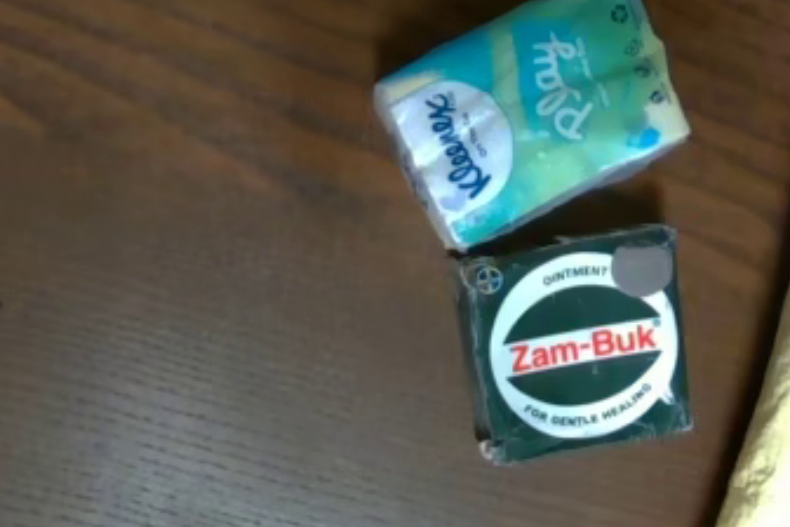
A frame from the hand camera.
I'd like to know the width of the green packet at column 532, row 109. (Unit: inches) Approximately 2.0in.
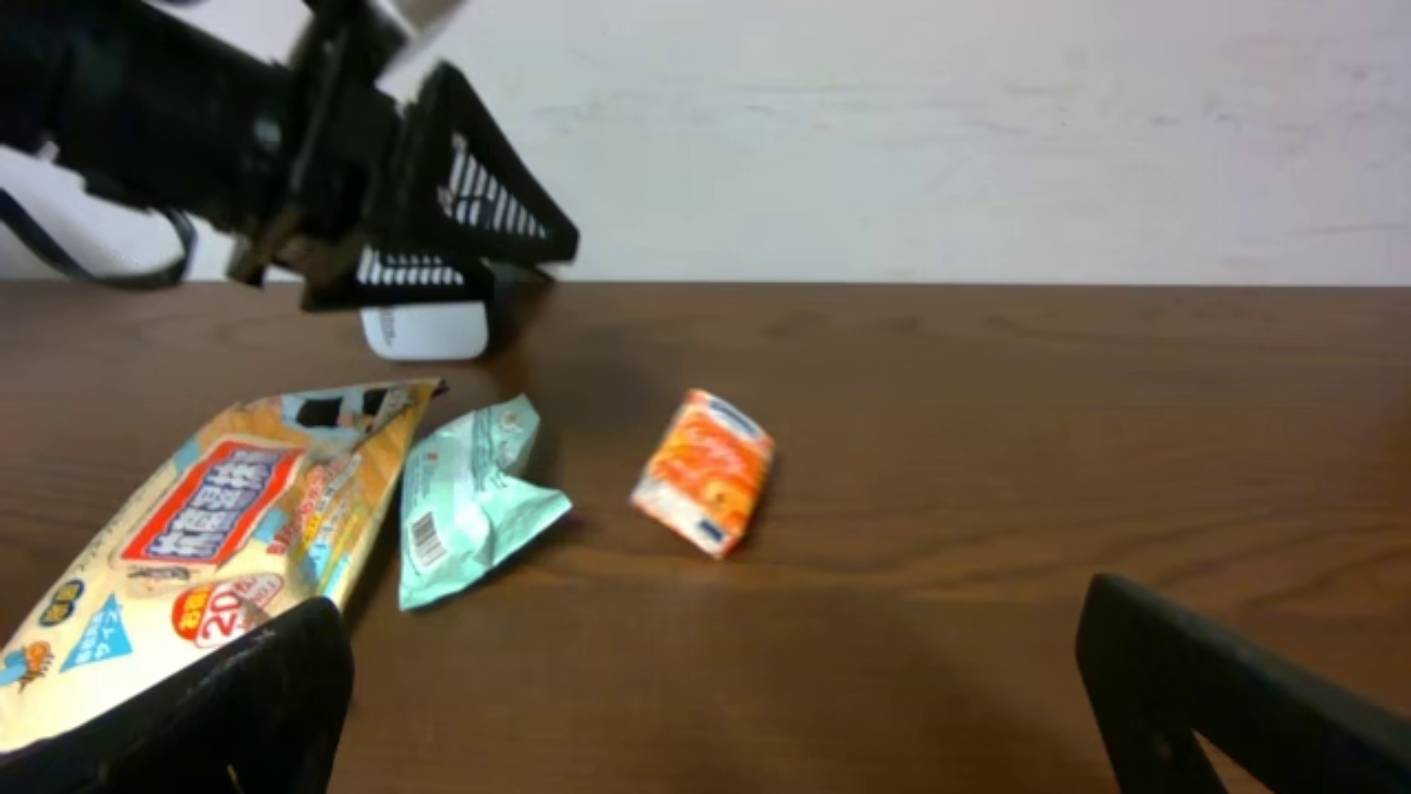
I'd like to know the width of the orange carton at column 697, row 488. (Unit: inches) Approximately 2.1in.
